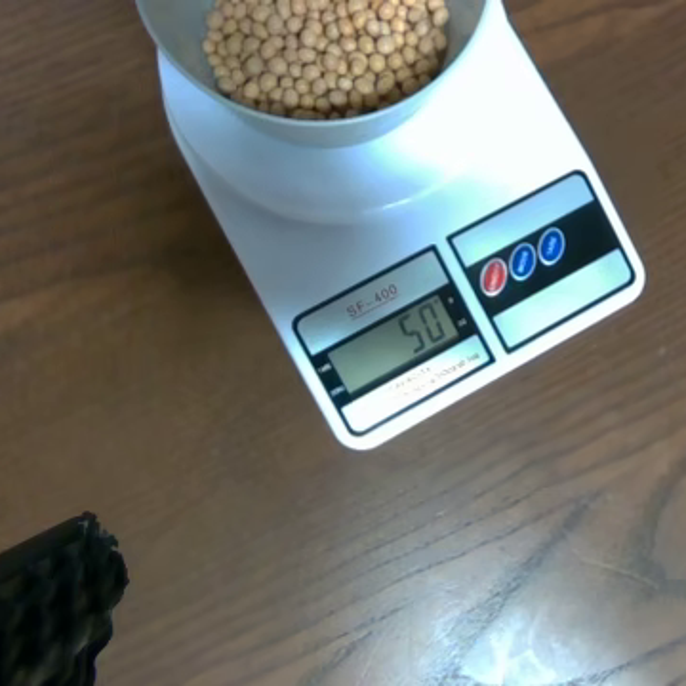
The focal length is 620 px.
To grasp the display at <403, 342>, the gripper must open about 2.0 centimeters.
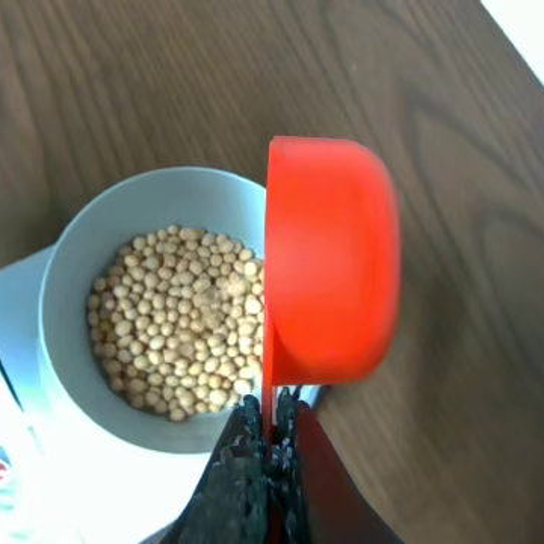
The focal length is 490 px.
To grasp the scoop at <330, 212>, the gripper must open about 2.5 centimeters.
